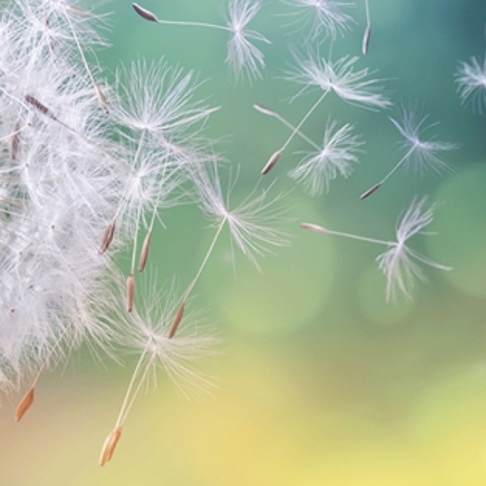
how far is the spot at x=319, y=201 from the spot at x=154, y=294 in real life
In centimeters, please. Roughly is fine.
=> That's roughly 2 cm.
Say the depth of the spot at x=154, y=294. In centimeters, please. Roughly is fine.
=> Maybe 10 cm.
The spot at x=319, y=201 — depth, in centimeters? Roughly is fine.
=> I'd say 10 cm.
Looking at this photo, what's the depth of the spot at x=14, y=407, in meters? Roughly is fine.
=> Roughly 0.10 m from the viewpoint.
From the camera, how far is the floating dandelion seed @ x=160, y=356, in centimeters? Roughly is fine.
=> It's 9 cm away.
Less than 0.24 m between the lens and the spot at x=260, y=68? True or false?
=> True.
